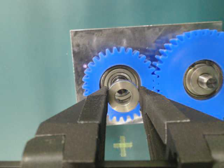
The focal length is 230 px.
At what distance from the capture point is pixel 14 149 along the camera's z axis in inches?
10.58

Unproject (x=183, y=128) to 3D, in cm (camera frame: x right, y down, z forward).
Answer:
(2.7, 1.5, 8.5)

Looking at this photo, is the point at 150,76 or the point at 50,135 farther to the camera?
the point at 150,76

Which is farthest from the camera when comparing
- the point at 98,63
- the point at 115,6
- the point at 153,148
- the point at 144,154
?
the point at 144,154

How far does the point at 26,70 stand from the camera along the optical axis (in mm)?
251

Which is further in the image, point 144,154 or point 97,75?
point 144,154

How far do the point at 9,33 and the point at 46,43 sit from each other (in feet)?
0.131

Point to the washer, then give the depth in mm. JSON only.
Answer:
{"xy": [122, 95], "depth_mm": 169}

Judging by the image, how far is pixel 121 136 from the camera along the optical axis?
26.8 cm

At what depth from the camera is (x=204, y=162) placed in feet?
0.254

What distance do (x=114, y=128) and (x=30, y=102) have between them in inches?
3.95

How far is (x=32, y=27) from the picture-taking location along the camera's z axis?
0.242 metres

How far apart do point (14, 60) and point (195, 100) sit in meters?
0.190

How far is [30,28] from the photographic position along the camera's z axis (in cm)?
24.2

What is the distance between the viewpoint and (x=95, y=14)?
240 millimetres

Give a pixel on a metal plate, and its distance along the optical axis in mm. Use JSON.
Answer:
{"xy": [81, 46], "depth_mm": 221}

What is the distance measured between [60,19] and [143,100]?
0.149m

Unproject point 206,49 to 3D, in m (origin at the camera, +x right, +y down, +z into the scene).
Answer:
(0.078, -0.030, 0.184)

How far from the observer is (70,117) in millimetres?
96
